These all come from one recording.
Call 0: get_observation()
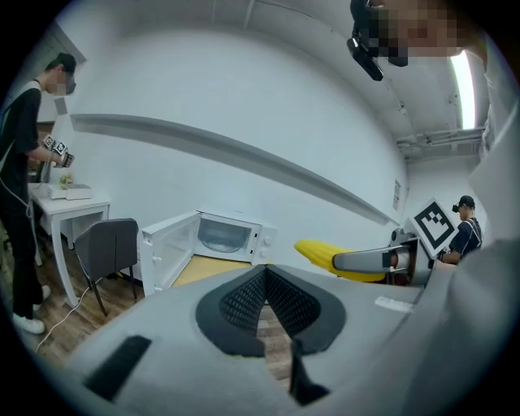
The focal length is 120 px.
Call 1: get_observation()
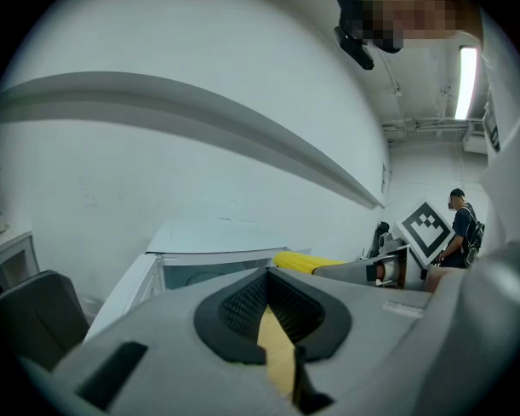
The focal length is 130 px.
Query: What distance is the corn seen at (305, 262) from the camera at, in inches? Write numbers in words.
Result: seven inches
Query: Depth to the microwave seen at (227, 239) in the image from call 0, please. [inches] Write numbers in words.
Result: thirty-three inches
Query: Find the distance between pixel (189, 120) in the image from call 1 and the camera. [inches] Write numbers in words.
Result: nineteen inches
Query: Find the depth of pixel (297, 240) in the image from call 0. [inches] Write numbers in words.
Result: forty-six inches
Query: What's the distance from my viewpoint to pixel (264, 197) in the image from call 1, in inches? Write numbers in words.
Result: twenty-nine inches
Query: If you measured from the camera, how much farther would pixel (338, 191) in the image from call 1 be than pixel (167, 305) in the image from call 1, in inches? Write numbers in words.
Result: forty-four inches
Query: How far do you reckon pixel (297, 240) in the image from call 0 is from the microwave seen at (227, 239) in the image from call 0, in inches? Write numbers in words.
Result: twenty-seven inches
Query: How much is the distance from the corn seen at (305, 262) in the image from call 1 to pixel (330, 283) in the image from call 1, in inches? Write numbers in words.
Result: four inches
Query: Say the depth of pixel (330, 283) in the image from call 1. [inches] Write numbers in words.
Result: three inches
